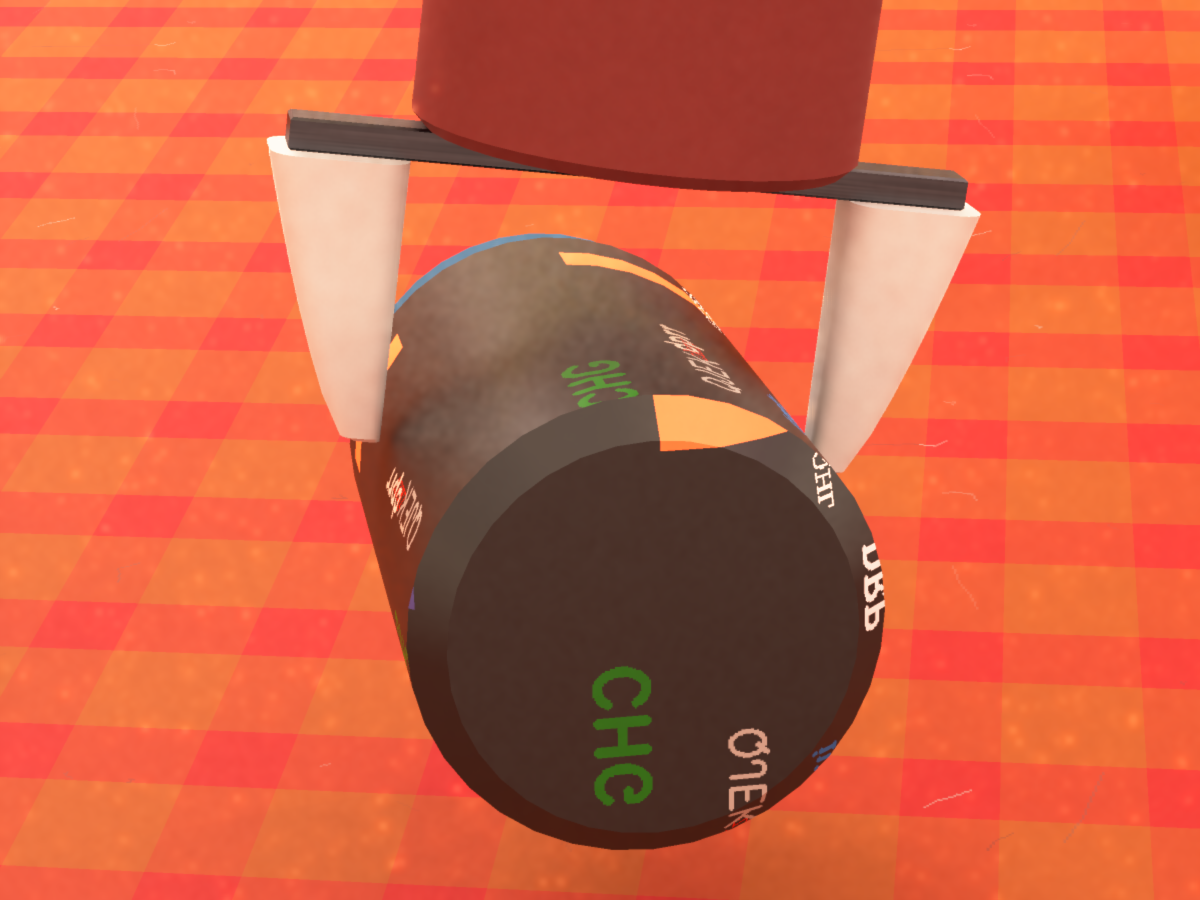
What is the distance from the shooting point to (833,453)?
0.531 m

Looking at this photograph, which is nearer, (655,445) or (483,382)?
(655,445)

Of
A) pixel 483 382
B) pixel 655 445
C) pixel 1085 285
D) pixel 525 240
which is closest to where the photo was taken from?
pixel 655 445

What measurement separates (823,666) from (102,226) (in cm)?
46.6

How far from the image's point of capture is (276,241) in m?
0.866

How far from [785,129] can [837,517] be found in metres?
0.067

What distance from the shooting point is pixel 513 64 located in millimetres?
474

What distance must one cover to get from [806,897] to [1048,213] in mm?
344

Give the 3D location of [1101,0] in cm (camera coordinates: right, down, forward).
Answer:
(18.2, -16.3, 101.8)

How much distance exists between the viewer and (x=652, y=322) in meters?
0.508

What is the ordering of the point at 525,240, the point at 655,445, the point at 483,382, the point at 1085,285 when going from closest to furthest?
1. the point at 655,445
2. the point at 483,382
3. the point at 525,240
4. the point at 1085,285

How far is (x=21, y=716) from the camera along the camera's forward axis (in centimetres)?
64.2

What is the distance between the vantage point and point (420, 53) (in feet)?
1.636

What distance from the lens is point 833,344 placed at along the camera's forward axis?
0.524 meters

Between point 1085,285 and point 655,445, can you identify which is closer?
point 655,445

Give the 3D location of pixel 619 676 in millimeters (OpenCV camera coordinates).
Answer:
(3, 38, 466)

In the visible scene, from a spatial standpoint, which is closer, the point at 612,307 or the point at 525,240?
the point at 612,307

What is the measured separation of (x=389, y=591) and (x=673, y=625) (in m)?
0.058

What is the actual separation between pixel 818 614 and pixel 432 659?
65 millimetres

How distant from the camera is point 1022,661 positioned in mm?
643

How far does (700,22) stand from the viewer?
46.5cm

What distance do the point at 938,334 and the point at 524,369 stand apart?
12.71 inches

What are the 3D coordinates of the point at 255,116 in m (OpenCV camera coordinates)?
(-0.117, -0.114, 0.957)
